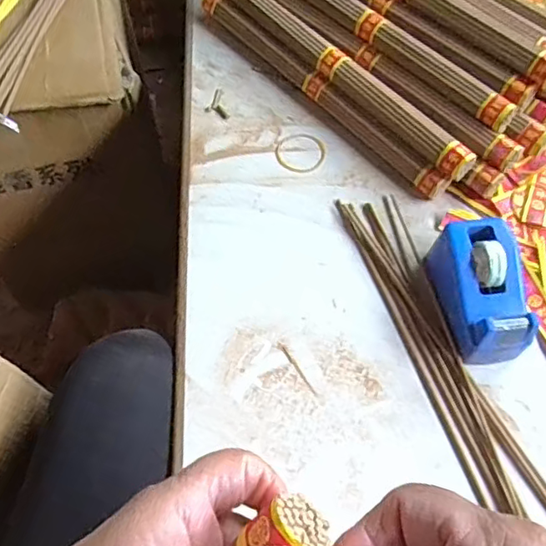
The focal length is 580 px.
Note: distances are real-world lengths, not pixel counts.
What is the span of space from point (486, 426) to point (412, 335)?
0.083m

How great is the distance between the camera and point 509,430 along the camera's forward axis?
1.334 ft

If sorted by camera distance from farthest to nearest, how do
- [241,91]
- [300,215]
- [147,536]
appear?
[241,91] > [300,215] > [147,536]

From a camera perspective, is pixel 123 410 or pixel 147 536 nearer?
pixel 147 536

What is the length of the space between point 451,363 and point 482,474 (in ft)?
0.263

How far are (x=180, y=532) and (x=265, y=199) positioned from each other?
1.106 feet

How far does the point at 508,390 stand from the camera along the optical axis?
0.429 m

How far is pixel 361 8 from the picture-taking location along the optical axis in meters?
0.529

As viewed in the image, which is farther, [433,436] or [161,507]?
[433,436]

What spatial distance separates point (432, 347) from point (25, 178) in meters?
0.498

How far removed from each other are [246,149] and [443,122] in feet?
0.581

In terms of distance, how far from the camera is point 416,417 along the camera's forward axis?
16.25 inches

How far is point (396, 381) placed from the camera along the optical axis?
1.395 ft

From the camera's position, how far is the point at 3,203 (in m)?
0.689

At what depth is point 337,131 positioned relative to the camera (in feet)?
1.760

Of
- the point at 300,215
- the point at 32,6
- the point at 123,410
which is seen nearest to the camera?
the point at 123,410

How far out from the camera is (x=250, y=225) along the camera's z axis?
0.488 meters

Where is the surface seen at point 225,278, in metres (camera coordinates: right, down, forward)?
(-0.038, 0.004, 0.460)

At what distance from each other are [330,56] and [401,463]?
0.355 metres

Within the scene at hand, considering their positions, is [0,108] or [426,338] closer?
[426,338]

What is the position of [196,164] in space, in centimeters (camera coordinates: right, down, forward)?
(-6.8, -9.7, 51.3)

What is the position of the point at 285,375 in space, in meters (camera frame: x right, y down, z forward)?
(0.010, 0.075, 0.425)

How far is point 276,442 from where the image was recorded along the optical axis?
0.400 metres
